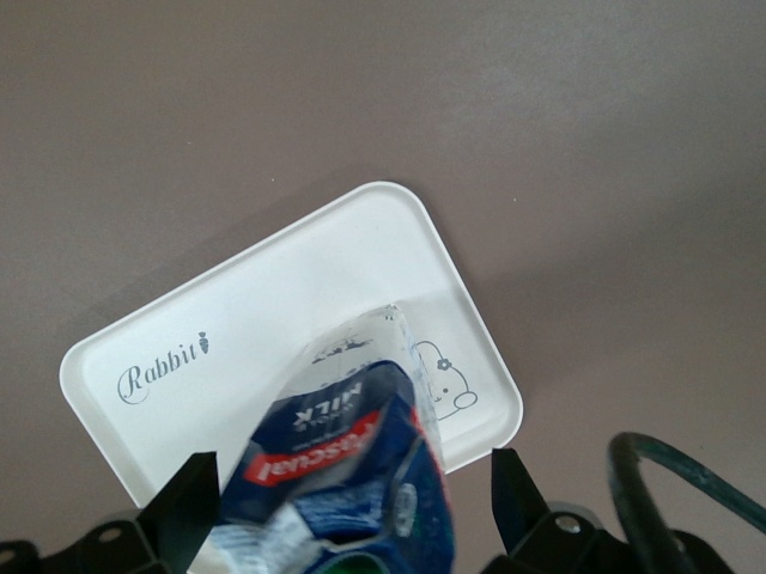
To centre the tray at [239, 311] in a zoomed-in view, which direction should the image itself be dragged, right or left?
Right
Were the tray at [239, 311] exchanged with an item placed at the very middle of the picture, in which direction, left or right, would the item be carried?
Left
